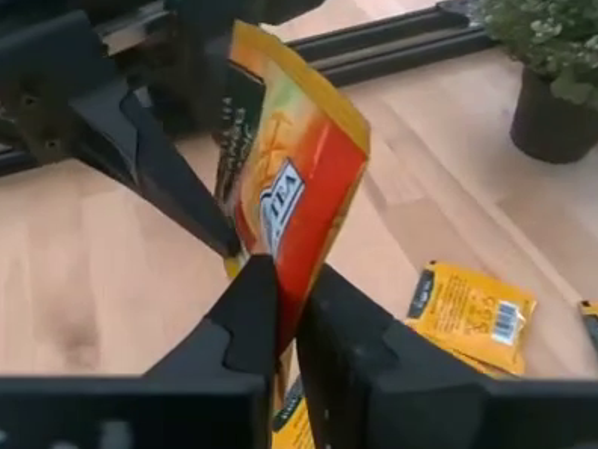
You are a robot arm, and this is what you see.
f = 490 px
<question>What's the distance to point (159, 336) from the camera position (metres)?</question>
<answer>Around 0.337 metres.</answer>
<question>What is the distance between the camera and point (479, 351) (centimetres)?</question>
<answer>33.9 centimetres or so.</answer>
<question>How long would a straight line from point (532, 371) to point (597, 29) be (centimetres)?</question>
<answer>About 21.7 centimetres, straight-line.</answer>
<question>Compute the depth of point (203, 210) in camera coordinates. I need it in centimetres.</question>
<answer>Estimated at 14.1 centimetres.</answer>
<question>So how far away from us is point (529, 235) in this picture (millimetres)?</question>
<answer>Point (529, 235) sits about 408 millimetres away.</answer>
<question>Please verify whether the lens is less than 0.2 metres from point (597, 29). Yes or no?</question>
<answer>No</answer>
